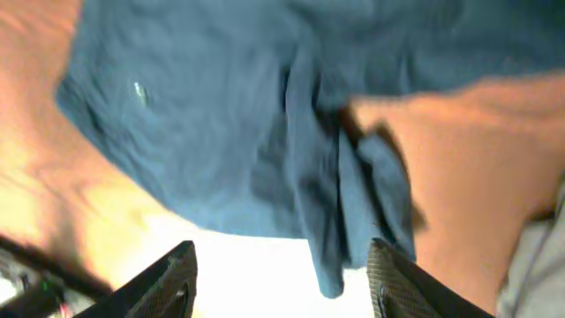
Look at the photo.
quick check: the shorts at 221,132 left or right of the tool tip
left
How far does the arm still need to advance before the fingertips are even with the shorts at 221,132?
about 23.3 cm
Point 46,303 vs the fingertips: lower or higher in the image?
lower
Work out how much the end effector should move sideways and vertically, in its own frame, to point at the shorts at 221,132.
6.8 cm left and 3.8 cm down
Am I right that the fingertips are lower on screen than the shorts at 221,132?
yes
